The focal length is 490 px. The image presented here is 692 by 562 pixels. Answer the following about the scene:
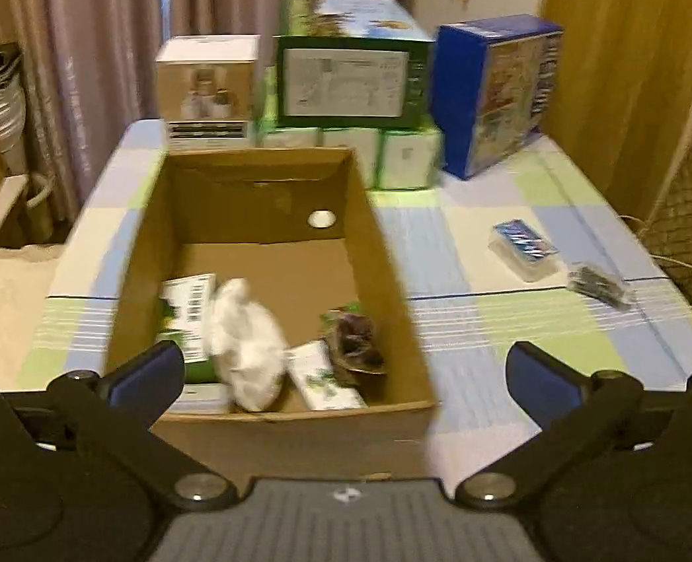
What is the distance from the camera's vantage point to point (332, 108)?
61.7cm

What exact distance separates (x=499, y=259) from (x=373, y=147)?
228 millimetres

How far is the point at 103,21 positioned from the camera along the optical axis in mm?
1350

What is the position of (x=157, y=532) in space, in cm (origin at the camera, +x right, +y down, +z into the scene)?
(-2.4, 3.3, 5.4)

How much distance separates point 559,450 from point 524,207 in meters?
0.68

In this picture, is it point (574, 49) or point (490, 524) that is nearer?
point (490, 524)

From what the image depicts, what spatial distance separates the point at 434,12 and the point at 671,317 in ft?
3.68

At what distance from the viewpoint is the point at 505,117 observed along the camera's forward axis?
734mm

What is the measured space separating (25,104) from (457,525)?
1854mm

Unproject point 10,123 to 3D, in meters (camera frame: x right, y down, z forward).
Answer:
(-1.074, -0.469, 1.251)

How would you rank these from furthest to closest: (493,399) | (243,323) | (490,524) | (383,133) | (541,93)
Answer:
(541,93) > (383,133) > (493,399) > (243,323) > (490,524)

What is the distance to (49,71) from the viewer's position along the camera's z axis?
135.7 cm

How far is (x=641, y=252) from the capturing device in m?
0.63

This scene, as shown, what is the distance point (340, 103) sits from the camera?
612mm

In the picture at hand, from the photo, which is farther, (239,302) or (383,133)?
(383,133)

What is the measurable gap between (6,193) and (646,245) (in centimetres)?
177.9

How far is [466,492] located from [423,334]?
45.6 centimetres

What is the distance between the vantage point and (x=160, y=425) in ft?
0.88

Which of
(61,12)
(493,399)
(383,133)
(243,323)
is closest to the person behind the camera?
(243,323)

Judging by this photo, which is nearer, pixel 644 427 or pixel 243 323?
pixel 644 427

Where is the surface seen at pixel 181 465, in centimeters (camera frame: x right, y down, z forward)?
(-2.5, 2.8, 6.8)

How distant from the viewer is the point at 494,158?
2.550 feet

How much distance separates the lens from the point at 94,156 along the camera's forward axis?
5.333 feet
